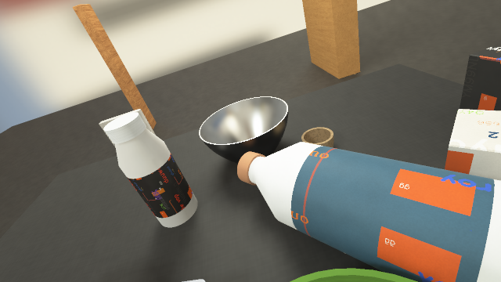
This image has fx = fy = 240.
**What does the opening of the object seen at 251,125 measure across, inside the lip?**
0.11 m.

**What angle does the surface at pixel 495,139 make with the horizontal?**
0°.

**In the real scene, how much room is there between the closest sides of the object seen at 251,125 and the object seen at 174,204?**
0.04 m.

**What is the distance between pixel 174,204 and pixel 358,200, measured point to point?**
0.17 m.

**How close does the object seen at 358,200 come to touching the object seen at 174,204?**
0.06 m.

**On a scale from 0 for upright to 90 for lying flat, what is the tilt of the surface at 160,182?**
0°.

